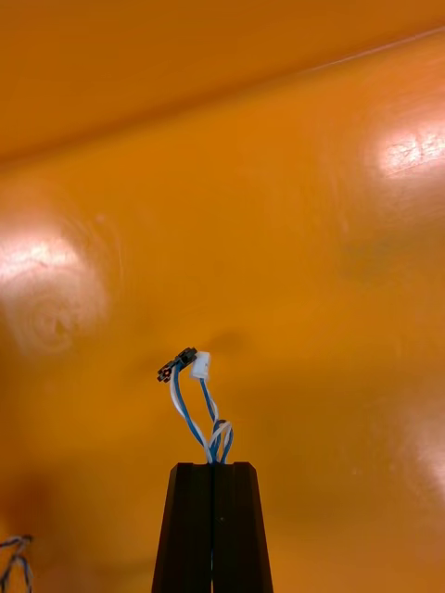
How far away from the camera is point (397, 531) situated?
143 millimetres

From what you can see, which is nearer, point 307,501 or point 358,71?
point 358,71

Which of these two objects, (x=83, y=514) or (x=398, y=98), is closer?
(x=398, y=98)

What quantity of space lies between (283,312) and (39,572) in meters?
0.14

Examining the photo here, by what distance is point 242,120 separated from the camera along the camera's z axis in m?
0.12

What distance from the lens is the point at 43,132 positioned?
114 millimetres

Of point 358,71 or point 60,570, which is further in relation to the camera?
point 60,570

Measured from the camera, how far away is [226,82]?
11.5cm

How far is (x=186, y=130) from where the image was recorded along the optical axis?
122 mm

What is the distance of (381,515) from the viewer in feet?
0.47

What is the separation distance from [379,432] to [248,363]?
0.186 feet

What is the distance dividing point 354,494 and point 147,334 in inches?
3.96

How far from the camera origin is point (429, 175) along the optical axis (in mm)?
125

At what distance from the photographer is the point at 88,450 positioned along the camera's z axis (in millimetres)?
138

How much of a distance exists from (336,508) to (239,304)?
0.09 m

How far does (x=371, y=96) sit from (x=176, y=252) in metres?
0.08

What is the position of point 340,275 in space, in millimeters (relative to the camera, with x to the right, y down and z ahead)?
(44, -7, 128)

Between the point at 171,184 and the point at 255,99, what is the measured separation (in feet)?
0.13

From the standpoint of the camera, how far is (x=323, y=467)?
0.454 feet

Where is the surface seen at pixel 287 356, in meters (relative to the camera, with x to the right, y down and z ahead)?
(0.027, 0.022, 0.133)

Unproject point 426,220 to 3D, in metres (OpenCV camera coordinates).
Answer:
(0.074, -0.027, 0.127)
